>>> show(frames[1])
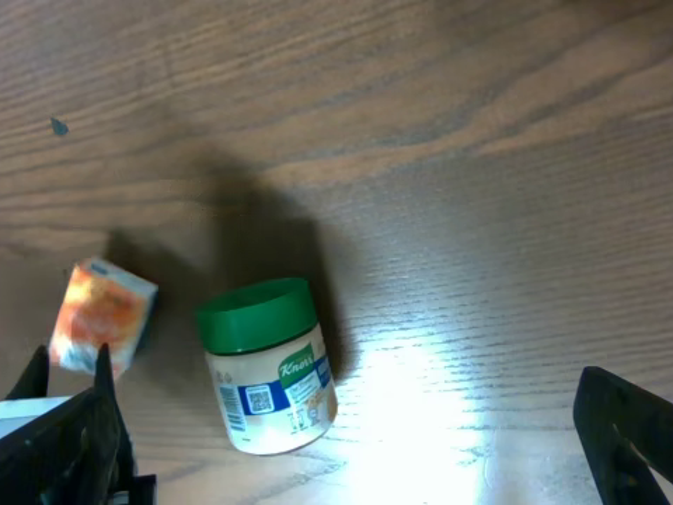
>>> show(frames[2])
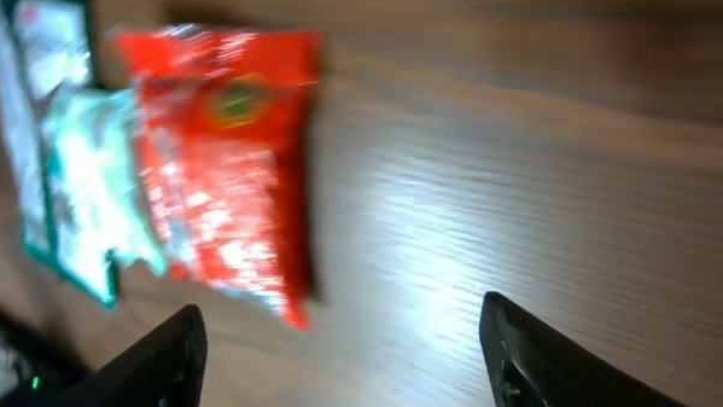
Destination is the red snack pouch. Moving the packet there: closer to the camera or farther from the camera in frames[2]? Closer.
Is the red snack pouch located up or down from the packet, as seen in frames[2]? Up.
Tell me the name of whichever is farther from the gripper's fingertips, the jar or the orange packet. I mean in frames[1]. The orange packet.
